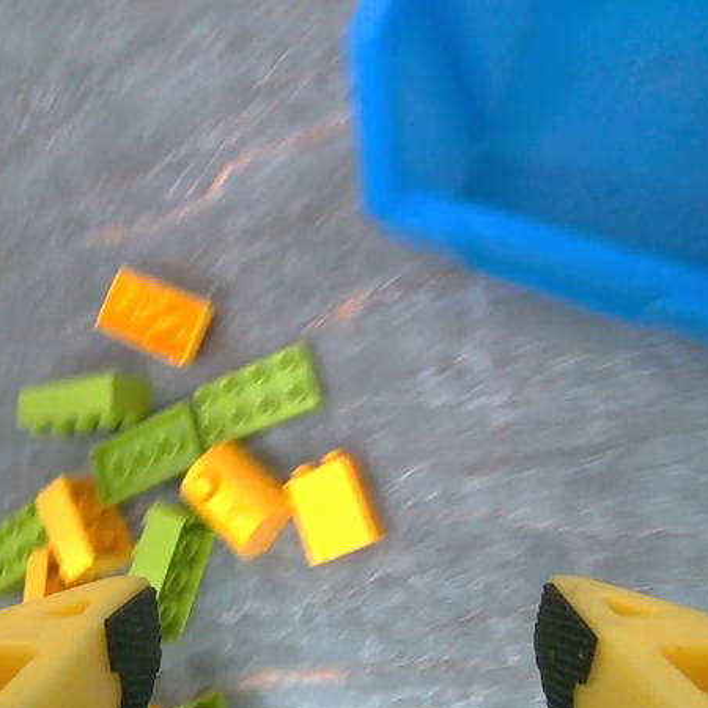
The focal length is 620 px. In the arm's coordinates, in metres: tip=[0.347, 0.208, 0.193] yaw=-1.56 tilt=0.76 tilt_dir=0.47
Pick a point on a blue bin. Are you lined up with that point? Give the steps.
Blue bin: at (543, 260)
Spot straight below the gripper: (513, 543)
Offset right in the picture: about 0.023 m
Offset up in the picture: about 0.099 m
Picture right, in the arm's axes = (cos(yaw), sin(yaw)) = (cos(-1.56), sin(-1.56)) = (0.011, -1.000)
Picture up, in the arm's axes = (-sin(yaw), cos(yaw)) = (1.000, 0.011)
Move = offset right * picture right + offset up * picture up = 0.023 * (0.011, -1.000) + 0.099 * (1.000, 0.011) = (0.099, -0.022) m
Goal = tip + move = (0.347, 0.208) + (0.099, -0.022) = (0.446, 0.186) m
Length of the move = sqrt(0.099^2 + (-0.022)^2) = 0.101 m
Lined up (within 0.02 m)? 0.101 >= 0.02, so no
